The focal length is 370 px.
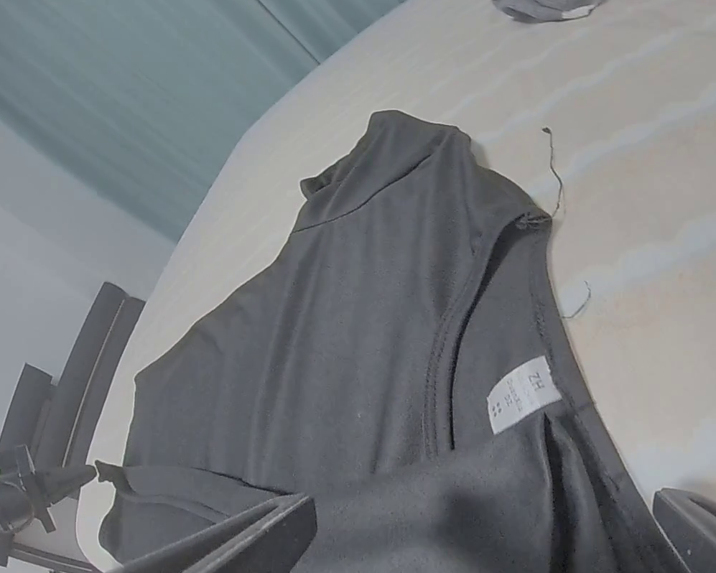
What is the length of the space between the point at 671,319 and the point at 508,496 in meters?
0.087

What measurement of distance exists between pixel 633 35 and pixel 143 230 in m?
2.814

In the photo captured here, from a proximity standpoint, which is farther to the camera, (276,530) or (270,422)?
(270,422)

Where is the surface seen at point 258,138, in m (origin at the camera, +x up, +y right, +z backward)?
(0.420, -0.298, -1.070)

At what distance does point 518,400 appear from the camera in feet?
0.415

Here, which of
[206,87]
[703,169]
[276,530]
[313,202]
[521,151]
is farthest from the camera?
[206,87]

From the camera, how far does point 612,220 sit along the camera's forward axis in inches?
5.57

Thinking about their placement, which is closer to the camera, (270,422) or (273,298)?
(270,422)

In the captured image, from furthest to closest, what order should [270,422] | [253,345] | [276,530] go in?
[253,345] > [270,422] > [276,530]

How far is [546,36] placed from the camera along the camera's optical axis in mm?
277

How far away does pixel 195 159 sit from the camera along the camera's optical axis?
6.721 ft

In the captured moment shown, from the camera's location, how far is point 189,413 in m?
0.367

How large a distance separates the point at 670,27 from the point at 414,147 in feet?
0.719

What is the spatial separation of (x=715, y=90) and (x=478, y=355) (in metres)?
0.198

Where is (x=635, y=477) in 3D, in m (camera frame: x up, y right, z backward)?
(-0.062, 0.085, -0.087)

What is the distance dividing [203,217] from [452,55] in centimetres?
78.6

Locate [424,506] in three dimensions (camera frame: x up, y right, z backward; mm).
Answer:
(-76, 19, -116)

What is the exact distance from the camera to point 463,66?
353 mm

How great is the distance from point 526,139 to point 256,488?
28.0 cm

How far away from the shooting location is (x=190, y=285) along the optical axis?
2.149 feet

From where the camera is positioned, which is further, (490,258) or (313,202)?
(313,202)

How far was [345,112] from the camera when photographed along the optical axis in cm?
54.9

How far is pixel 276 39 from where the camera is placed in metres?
1.480
